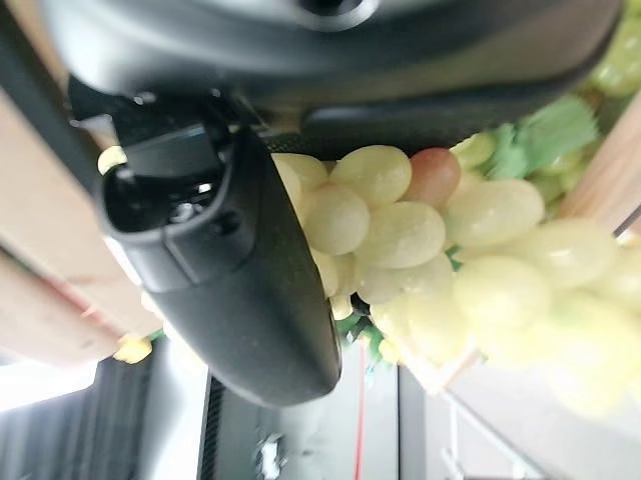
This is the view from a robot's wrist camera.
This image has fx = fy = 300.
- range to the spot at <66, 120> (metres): 0.16
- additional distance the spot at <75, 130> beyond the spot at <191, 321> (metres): 0.11
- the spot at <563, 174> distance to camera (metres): 0.16
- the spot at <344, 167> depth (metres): 0.09
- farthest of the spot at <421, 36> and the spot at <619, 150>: spot at <619, 150>
